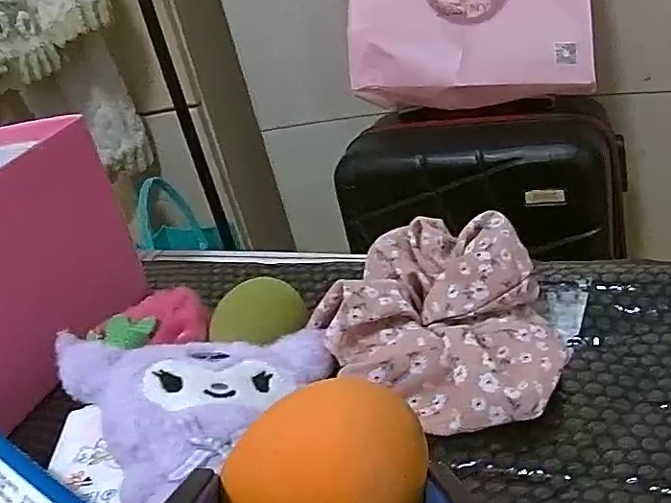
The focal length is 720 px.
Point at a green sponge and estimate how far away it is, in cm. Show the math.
Position in the image: (259, 307)
Opposite edges: (216, 306), (308, 314)
Span in the image = sqrt((308 - 216)^2 + (314 - 306)^2) = 92 px
Real span: about 4.0 cm
Distance = focal length * real span / span in the image = 720 * 4.0 / 92 = 31.3 cm
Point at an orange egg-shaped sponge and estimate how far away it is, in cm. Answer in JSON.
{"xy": [326, 470], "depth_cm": 13.1}
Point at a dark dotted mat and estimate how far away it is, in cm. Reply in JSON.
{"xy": [662, 427], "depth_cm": 22.4}
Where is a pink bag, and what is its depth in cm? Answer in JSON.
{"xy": [470, 5], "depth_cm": 80.0}
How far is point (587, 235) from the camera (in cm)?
81.0
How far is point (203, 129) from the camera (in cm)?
132.4
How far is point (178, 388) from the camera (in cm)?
23.6
